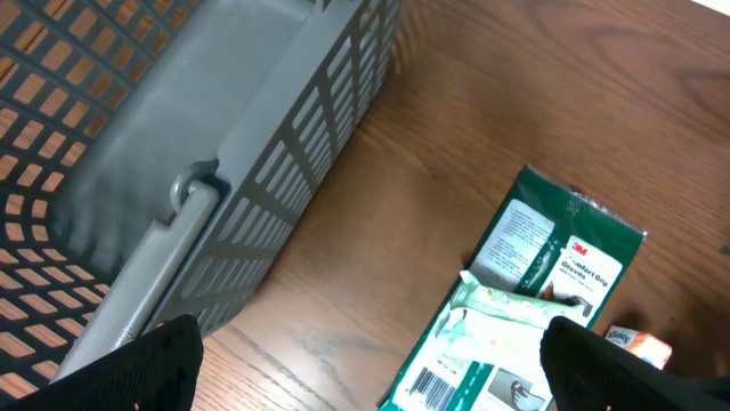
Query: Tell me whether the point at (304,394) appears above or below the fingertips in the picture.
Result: below
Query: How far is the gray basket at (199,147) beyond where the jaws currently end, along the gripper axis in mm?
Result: 317 millimeters
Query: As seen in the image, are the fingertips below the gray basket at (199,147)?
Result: yes
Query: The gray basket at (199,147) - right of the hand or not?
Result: no
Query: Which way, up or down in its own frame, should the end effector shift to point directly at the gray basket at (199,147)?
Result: down
